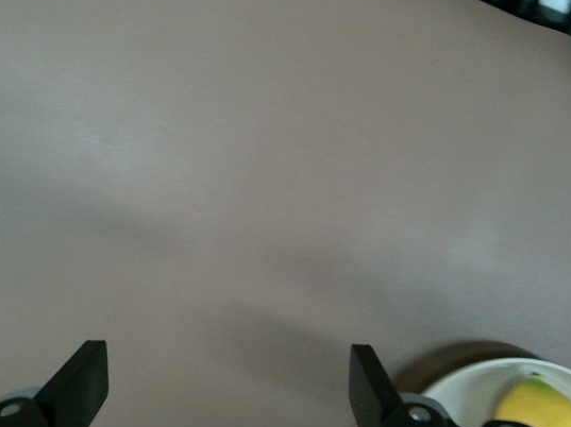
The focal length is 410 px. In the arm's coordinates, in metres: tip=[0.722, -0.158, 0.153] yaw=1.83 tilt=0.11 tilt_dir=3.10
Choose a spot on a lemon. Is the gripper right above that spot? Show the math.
Lemon: pixel (534, 405)
Spot straight below the gripper: (235, 292)
Gap right in the picture: about 0.223 m
Gap up in the picture: about -0.086 m
Picture right, in the arm's axes = (cos(yaw), sin(yaw)) = (cos(1.83), sin(1.83)) = (-0.256, 0.967)
Picture up, in the arm's axes = (-sin(yaw), cos(yaw)) = (-0.967, -0.256)
Move = gap right * picture right + gap up * picture up = 0.223 * (-0.256, 0.967) + (-0.086) * (-0.967, -0.256) = (0.026, 0.238) m
Goal = tip + move = (0.722, -0.158) + (0.026, 0.238) = (0.748, 0.080) m
Distance to move = sqrt(0.026^2 + 0.238^2) = 0.239 m
Lined up (within 0.02 m)? 0.239 >= 0.02, so no
